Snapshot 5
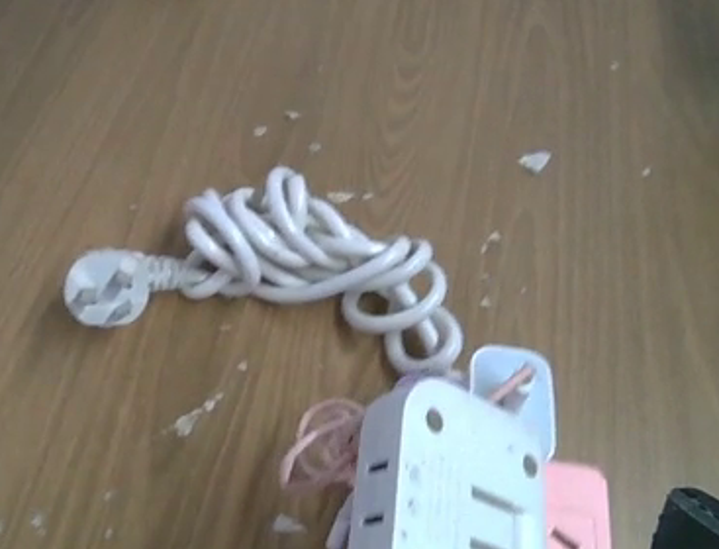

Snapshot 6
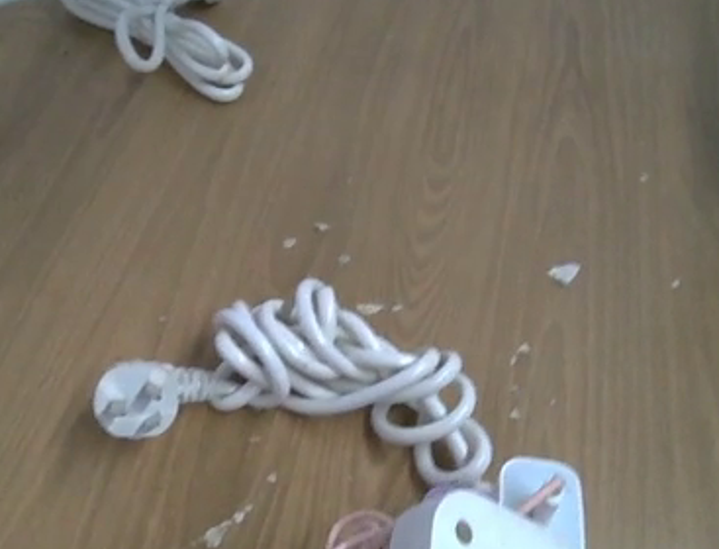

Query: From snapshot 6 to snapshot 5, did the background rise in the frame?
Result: yes
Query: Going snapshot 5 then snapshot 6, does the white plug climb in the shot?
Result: no
